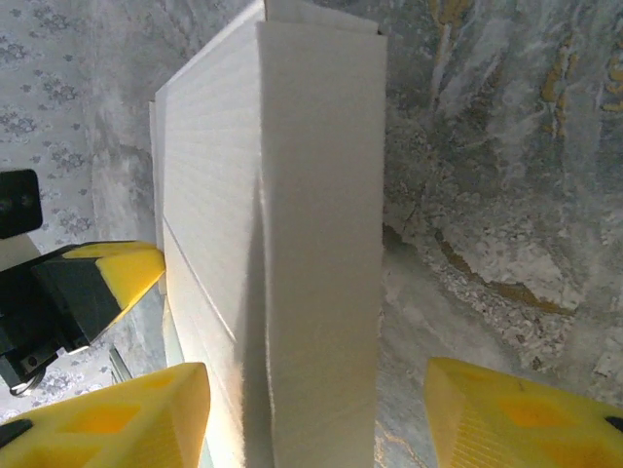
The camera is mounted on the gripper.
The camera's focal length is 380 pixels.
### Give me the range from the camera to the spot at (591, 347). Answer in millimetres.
The spot at (591, 347) appears at a camera distance of 84 mm.

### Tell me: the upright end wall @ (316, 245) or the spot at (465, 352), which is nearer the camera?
Measured from the camera, the closer of the upright end wall @ (316, 245) and the spot at (465, 352) is the upright end wall @ (316, 245).

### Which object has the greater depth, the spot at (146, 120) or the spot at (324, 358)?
In this photo, of the spot at (146, 120) and the spot at (324, 358), the more distant one is the spot at (146, 120).

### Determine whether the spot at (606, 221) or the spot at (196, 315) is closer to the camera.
For the spot at (606, 221) versus the spot at (196, 315), closer to the camera is the spot at (606, 221).

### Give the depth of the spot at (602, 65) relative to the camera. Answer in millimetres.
The spot at (602, 65) sits 77 mm from the camera.

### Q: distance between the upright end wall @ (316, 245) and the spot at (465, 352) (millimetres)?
The spot at (465, 352) lies at a distance from the upright end wall @ (316, 245) of about 65 mm.

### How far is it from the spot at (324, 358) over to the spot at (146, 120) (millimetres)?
The straight-line distance between the spot at (324, 358) and the spot at (146, 120) is 334 mm.

